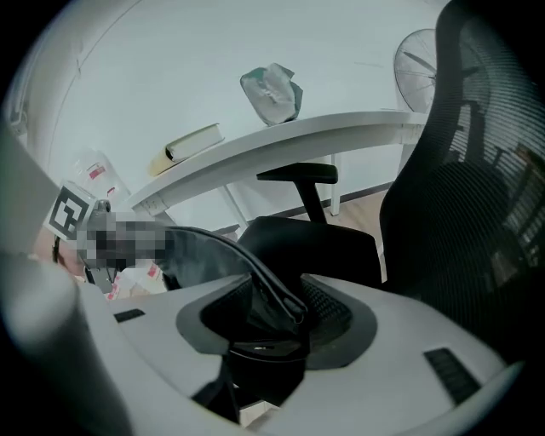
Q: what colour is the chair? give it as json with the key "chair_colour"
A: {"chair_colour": "black"}
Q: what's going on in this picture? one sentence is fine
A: a fisheye view of a room with a black mesh-backed chair by a curved white table that has a book and a crumpled-looking packet on it, with a fan in the background.
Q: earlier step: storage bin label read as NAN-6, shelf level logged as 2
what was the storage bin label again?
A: the storage bin label was NAN-6.
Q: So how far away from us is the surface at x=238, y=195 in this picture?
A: 101.2 centimeters
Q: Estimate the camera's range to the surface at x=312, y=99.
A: 61.8 centimeters
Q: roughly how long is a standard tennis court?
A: a standard tennis court is about 23.77 metres long.
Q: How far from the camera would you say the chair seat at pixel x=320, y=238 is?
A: 38.9 centimeters
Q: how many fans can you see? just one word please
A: one
